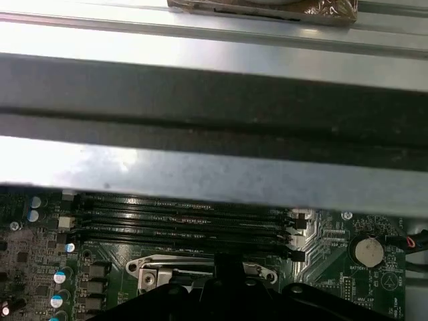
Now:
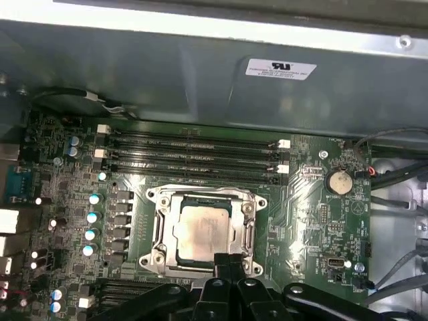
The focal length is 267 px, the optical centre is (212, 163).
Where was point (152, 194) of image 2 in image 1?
[134, 267]
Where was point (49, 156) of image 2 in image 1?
[5, 219]
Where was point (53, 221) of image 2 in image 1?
[5, 309]
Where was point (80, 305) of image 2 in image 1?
out of view
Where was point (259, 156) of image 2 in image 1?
[267, 219]
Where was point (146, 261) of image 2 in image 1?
out of view
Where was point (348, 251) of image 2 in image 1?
out of view
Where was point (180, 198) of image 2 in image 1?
[169, 274]
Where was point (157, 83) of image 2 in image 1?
hidden
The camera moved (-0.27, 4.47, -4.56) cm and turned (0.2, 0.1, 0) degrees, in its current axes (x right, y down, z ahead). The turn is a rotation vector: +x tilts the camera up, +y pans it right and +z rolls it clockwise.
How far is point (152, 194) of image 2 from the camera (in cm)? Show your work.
In image 1: (134, 267)
Lens distortion: small
With the camera's turn undone = (134, 267) rotated by (-0.2, -0.1, 0) degrees = (133, 268)
Disparity in y = 268 - 194 = 74 px
Pixels from centre = 268 - 163 = 105 px
Depth = (focal length · move down - pixels from centre · move ahead) / disparity = (267 · 4.47 - 105 · (-4.56)) / 74 = (1193.49 - (-478.8)) / 74 = 1672.29 / 74 = 22.6 cm
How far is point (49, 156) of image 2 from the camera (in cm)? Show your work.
In image 1: (5, 219)
Lens distortion: small
With the camera's turn undone = (5, 219) rotated by (-0.2, -0.1, 0) degrees = (4, 220)
Disparity in y = 220 - 156 = 64 px
Pixels from centre = 220 - 163 = 57 px
Depth = (focal length · move down - pixels from centre · move ahead) / disparity = (267 · 4.47 - 57 · (-4.56)) / 64 = (1193.49 - (-259.92)) / 64 = 1453.41 / 64 = 22.7 cm
